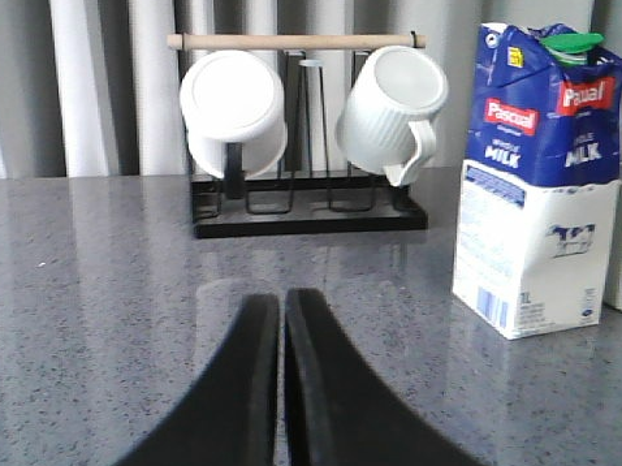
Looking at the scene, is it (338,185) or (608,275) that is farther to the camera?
(338,185)

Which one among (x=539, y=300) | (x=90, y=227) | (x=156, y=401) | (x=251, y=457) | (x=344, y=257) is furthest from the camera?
(x=90, y=227)

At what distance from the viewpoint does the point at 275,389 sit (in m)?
0.09

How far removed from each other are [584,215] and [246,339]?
0.36 metres

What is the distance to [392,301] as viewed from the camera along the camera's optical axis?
48.1 centimetres

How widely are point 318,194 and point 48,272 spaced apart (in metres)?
0.29

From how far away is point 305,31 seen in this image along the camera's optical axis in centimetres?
72.7

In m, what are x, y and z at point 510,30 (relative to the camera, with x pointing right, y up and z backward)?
(0.125, 0.127, -0.395)

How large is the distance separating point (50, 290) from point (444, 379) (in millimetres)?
294

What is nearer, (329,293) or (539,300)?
(539,300)

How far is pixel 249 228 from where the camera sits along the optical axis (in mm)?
584

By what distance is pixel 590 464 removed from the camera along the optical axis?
334 mm

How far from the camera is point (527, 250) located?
40.9 centimetres

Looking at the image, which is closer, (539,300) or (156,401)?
(156,401)

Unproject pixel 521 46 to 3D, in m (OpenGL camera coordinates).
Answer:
(0.130, 0.115, -0.390)

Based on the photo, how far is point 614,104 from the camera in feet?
1.28

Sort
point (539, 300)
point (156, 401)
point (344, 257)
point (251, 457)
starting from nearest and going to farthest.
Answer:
1. point (251, 457)
2. point (156, 401)
3. point (539, 300)
4. point (344, 257)

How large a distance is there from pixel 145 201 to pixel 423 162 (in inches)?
11.83

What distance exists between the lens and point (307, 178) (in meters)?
0.70

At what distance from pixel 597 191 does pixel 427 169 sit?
39.7cm

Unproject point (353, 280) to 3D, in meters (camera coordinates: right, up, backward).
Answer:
(0.033, -0.037, -0.511)

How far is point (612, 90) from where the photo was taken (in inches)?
15.21

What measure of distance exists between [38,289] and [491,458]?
34.0cm
